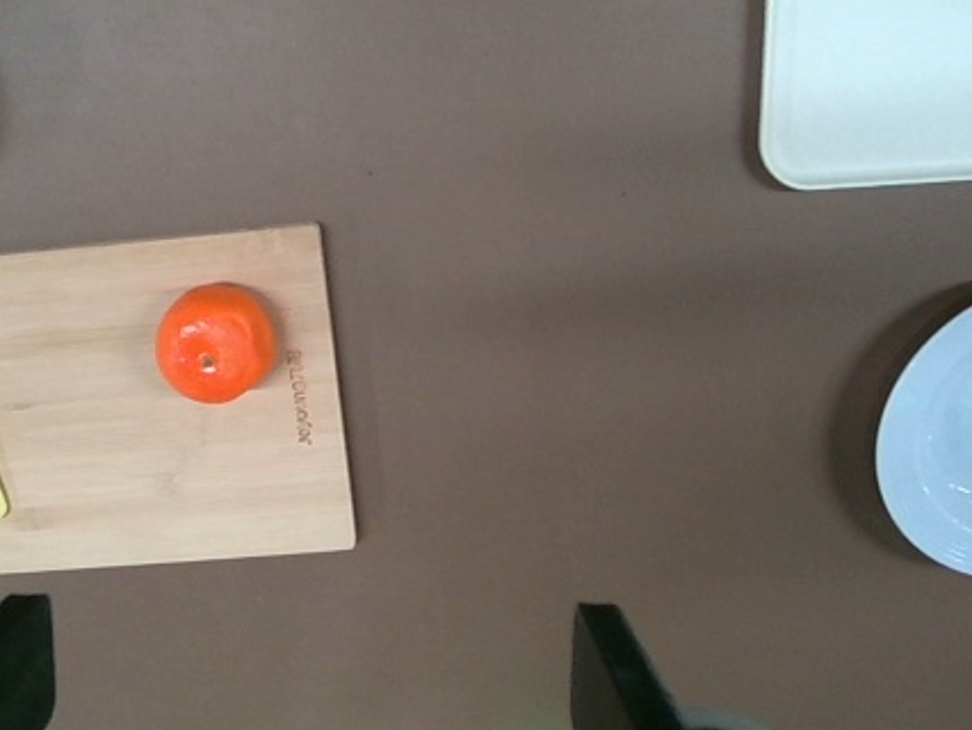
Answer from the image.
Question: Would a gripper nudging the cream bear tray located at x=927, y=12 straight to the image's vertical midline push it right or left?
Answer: Left.

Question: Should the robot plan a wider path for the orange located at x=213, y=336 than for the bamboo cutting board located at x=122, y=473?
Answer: No.

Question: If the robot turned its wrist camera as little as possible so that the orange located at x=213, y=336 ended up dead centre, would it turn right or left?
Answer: Left.

